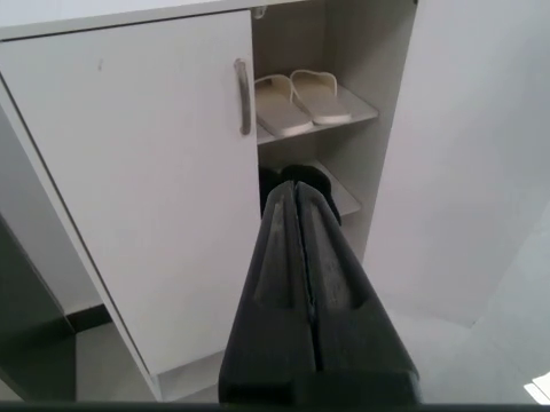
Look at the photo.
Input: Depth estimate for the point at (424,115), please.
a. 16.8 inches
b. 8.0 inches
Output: a.
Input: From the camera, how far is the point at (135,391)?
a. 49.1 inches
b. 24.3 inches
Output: b.
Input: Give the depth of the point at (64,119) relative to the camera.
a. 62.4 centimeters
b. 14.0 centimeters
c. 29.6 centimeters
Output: c.
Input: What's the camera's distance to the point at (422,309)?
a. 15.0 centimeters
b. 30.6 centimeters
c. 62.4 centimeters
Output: c.
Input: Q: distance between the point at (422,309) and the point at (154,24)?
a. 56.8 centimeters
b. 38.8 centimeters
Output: a.
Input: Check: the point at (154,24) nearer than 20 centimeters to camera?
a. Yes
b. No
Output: b.
